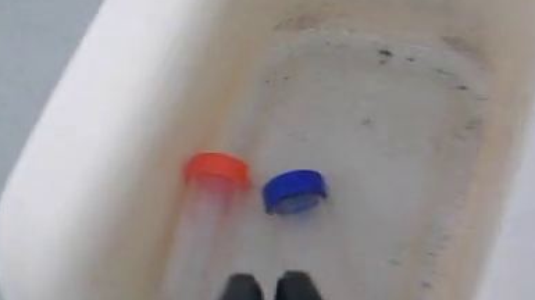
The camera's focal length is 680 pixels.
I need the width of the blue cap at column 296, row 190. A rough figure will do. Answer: 3 centimetres
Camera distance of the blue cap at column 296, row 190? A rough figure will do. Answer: 36 centimetres
